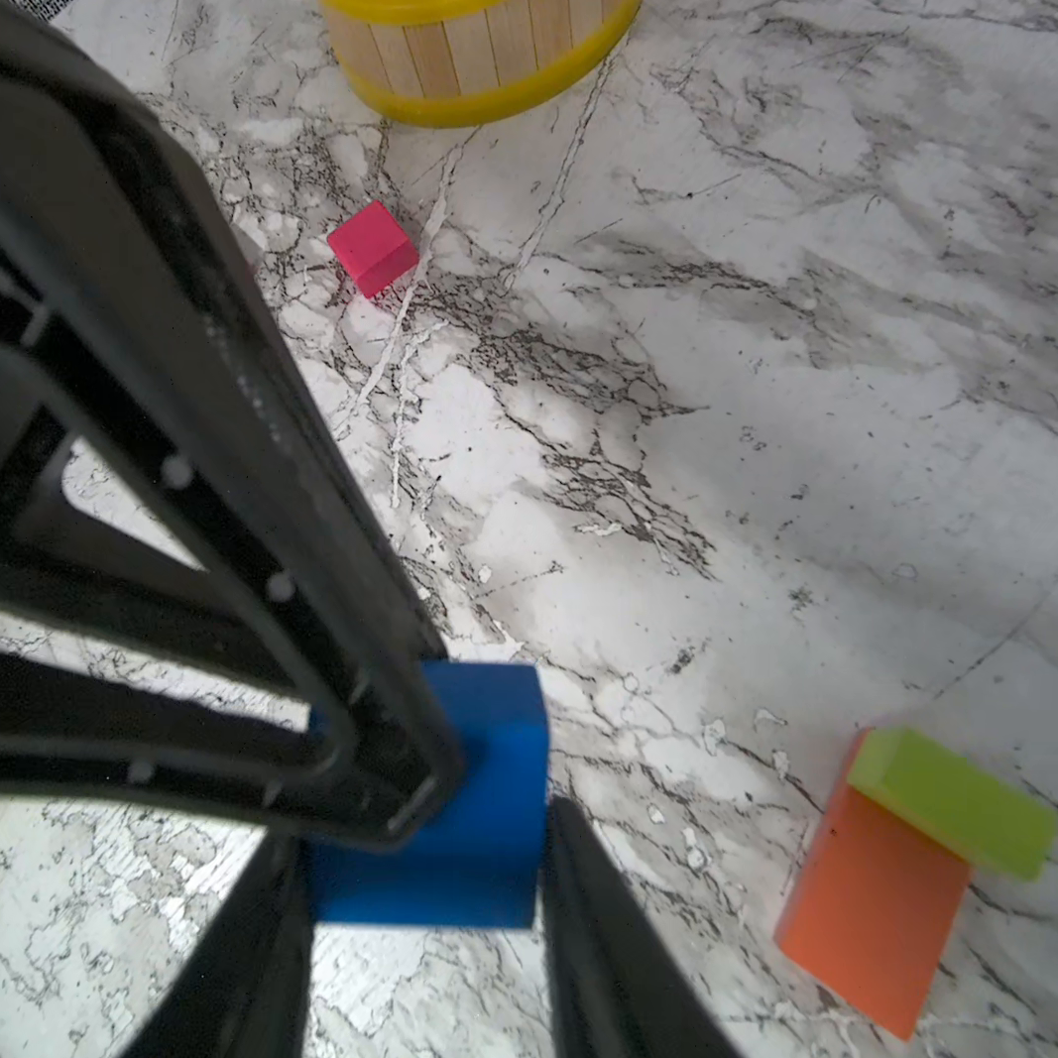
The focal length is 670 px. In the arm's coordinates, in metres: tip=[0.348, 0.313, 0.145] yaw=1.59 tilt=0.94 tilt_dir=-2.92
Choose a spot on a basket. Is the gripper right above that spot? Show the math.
Basket: pixel (475, 40)
Going straight down, the gripper lands at: (424, 836)
Gap right in the picture ≈ 0.000 m
Gap up in the picture ≈ 0.279 m
Picture right, in the arm's axes = (cos(yaw), sin(yaw)) = (cos(1.59), sin(1.59)) = (-0.019, 1.000)
Picture up, in the arm's axes = (-sin(yaw), cos(yaw)) = (-1.000, -0.019)
Move = gap right * picture right + gap up * picture up = 0.000 * (-0.019, 1.000) + 0.279 * (-1.000, -0.019) = (-0.279, -0.005) m
New position = tip + move = (0.348, 0.313) + (-0.279, -0.005) = (0.069, 0.308) m
Distance to move = sqrt((-0.279)^2 + (-0.005)^2) = 0.279 m
Lined up (within 0.02 m)? 0.279 >= 0.02, so no
